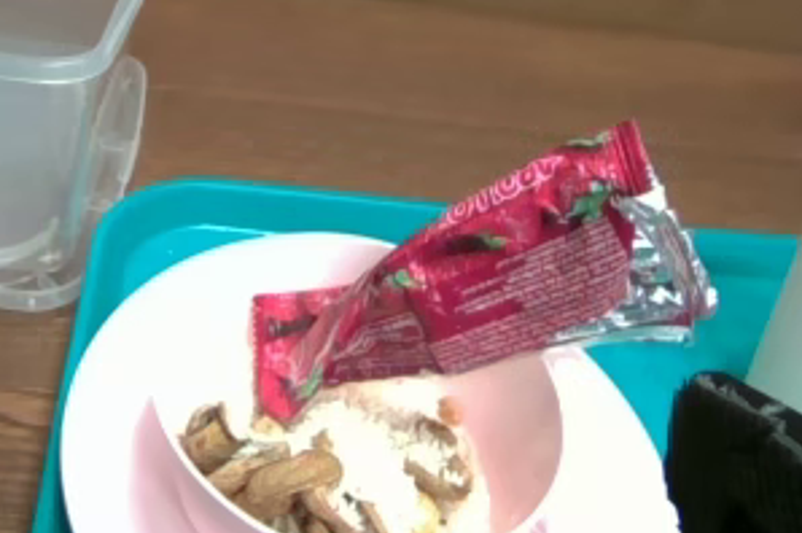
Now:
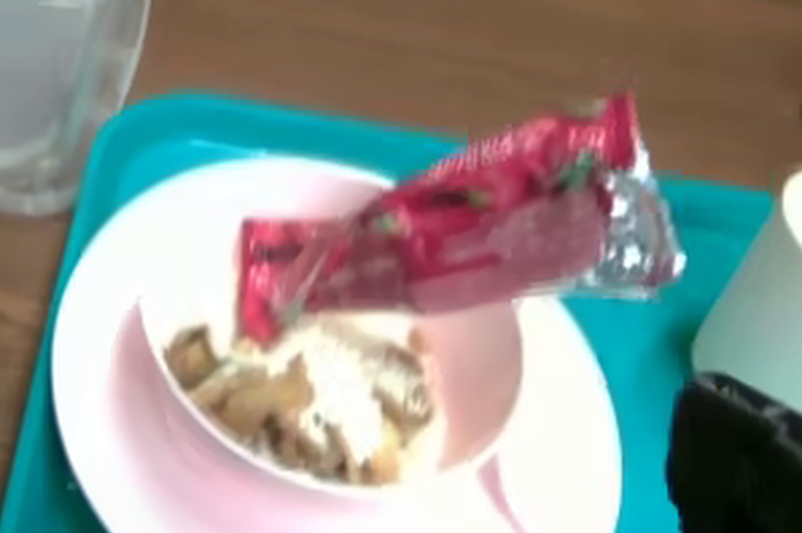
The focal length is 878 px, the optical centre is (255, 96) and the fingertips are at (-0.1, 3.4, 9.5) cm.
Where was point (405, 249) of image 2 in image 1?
[421, 304]
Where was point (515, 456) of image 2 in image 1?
[560, 521]
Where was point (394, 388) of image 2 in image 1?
[427, 461]
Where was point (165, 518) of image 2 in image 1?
out of view
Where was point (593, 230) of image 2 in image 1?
[616, 264]
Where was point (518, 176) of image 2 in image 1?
[530, 214]
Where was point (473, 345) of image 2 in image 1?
[505, 405]
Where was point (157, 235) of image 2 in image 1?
[165, 320]
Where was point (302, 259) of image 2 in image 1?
[317, 329]
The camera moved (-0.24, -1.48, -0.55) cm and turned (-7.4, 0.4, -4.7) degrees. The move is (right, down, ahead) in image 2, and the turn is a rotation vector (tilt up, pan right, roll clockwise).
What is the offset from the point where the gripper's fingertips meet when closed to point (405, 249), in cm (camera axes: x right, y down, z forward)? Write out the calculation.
Same point in image 1: (421, 304)
Lens distortion: small
Without the rotation = (421, 304) rotated by (7.4, -0.4, 4.7) degrees = (398, 199)
Shift in y = 199 − 249 = -50 px
Pixels from centre = 199 − 96 = 103 px
Depth = (focal length × move down − pixels from centre × move ahead) / shift = (878 × (-1.48) − 103 × (-0.55)) / (-50) = (-1299.44 − (-56.65)) / (-50) = -1242.79 / (-50) = 24.9 cm
Right of the camera = (x − centre x) × depth / focal length = (405 − 255) × 24.9 / 878 = 4.3 cm
Down from the camera = (y − centre y) × depth / focal length = (249 − 96) × 24.9 / 878 = 4.3 cm
From the fingertips = (right, down, depth) − fingertips = (4.3, 4.3, 24.9) − (-0.1, 3.4, 9.5) = (4.4, 0.9, 15.4) cm
Between the fingers? no
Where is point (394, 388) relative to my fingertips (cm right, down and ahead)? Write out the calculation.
Same point in image 1: (427, 461)
Lens distortion: small
Without the rotation = (427, 461) rotated by (7.4, -0.4, 4.7) degrees = (389, 346)
Shift in y = 346 − 388 = -42 px
Pixels from centre = 346 − 96 = 250 px
Depth = (focal length × move down − pixels from centre × move ahead) / shift = (878 × (-1.48) − 250 × (-0.55)) / (-42) = (-1299.44 − (-137.5)) / (-42) = -1161.94 / (-42) = 27.7 cm
Right of the camera = (x − centre x) × depth / focal length = (394 − 255) × 27.7 / 878 = 4.4 cm
Down from the camera = (y − centre y) × depth / focal length = (388 − 96) × 27.7 / 878 = 9.2 cm
From the fingertips = (right, down, depth) − fingertips = (4.4, 9.2, 27.7) − (-0.1, 3.4, 9.5) = (4.5, 5.8, 18.2) cm
Between the fingers? no
